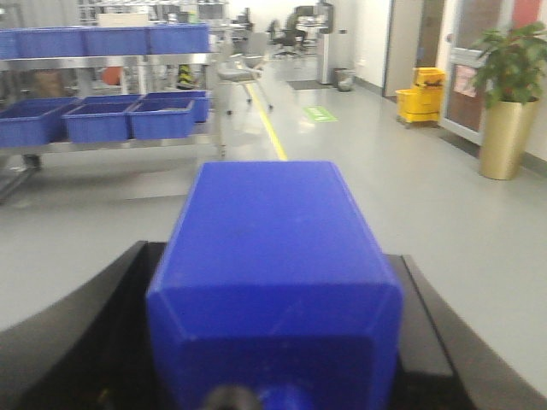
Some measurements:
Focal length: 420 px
Seen from the camera, the point at <74, 356> lies at a depth of 0.07 metres.
The point at <256, 213> sits 0.10 metres from the camera.
For the point at <101, 115> versus the point at <209, 249>, closer to the camera is the point at <209, 249>.
In camera coordinates, the point at <35, 237> has a depth of 2.24 metres.
Relative to the camera, the point at <114, 187> sits at a depth of 2.83 metres.
From the lens, the point at <127, 175> is about 3.02 metres away.
In the real scene, the point at <35, 237> and the point at <114, 187> are separated by 0.67 metres, point to point.
